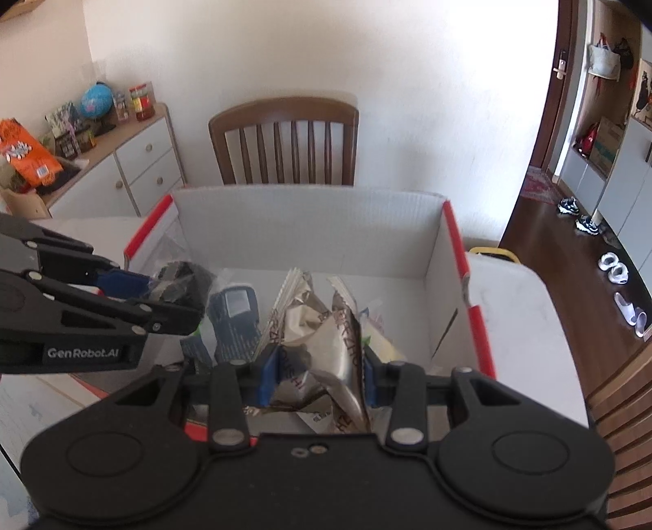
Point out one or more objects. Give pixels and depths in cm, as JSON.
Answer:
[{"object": "white sideboard", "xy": [122, 171], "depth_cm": 75.4}, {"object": "dark blue pack", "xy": [236, 322], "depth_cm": 23.3}, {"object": "wooden chair", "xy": [285, 110], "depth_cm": 80.8}, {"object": "table", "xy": [526, 322], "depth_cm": 28.4}, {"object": "red cardboard box", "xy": [310, 216], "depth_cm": 29.1}, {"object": "crinkled silver foil bag", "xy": [322, 326], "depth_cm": 13.0}]

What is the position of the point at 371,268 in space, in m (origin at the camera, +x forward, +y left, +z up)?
(0.329, -0.058, 0.010)

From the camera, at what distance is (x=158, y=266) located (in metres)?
0.27

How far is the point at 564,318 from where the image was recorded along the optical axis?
1153 mm

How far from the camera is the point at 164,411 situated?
61mm

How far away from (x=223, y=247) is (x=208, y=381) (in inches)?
10.60

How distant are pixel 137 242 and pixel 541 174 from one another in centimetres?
301.5

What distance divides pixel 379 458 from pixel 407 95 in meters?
0.96

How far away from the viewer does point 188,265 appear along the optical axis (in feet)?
0.61

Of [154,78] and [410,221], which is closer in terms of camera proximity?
[410,221]

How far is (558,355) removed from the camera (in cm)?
25.0

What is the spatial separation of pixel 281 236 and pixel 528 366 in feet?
0.96

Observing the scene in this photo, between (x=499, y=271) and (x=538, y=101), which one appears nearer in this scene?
(x=499, y=271)

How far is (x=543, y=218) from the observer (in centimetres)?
169.0

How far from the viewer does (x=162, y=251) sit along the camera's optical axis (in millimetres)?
273

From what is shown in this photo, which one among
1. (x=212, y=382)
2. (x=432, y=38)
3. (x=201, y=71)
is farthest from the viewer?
(x=201, y=71)

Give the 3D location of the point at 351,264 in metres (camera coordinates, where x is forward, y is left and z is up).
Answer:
(0.329, -0.036, 0.015)

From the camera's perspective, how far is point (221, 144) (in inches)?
33.03
